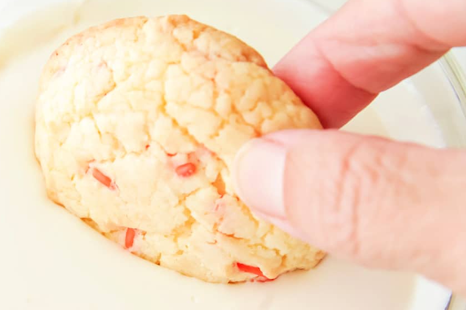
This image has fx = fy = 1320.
width of the cookie at (165, 142)?
=> 5.5 cm
Along the viewing direction, how far away is the cookie at (165, 142)?
=> 22.7 cm
